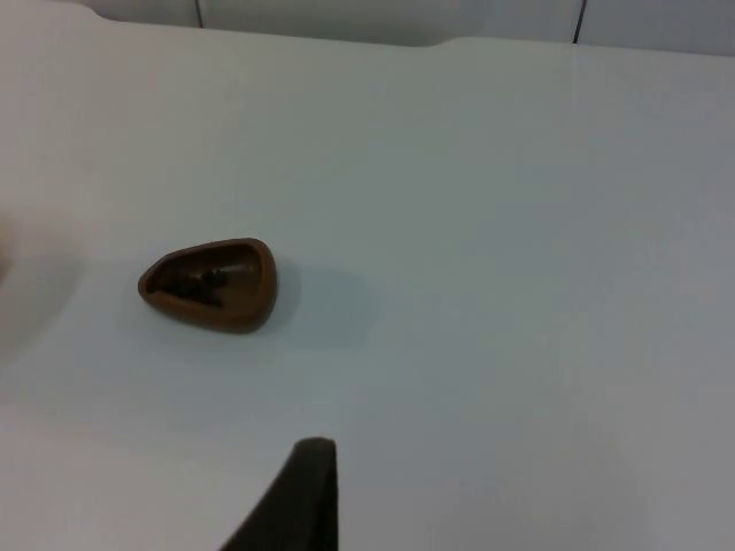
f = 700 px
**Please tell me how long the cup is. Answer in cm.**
About 9.7 centimeters.

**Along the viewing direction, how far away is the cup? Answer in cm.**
About 50.1 centimeters.

